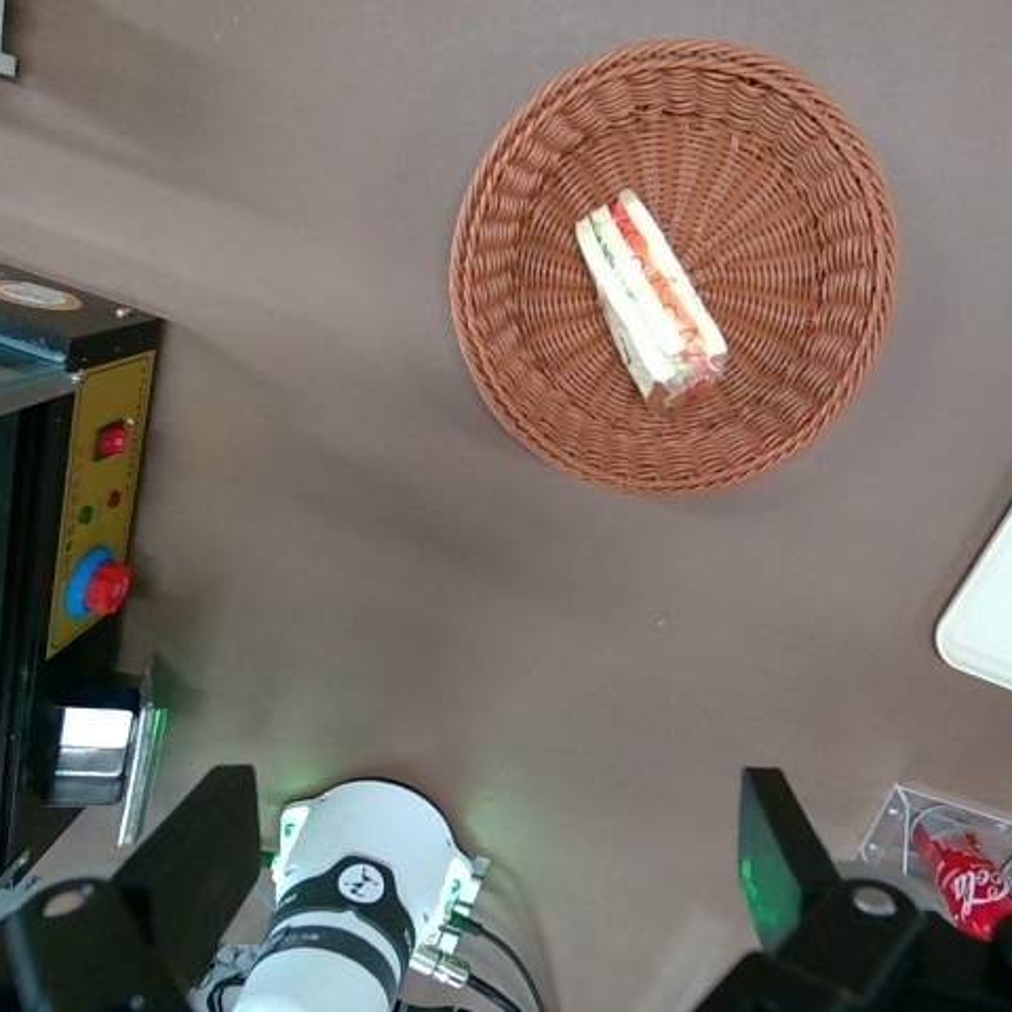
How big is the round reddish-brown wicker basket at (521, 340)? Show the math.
Physical size ≈ 29.0 cm
Edge pixels: (673, 41), (673, 494)
Size in pixels = 494 - 41 = 453 px
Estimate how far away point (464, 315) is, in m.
0.552
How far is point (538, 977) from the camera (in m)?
0.840
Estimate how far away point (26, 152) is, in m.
0.591
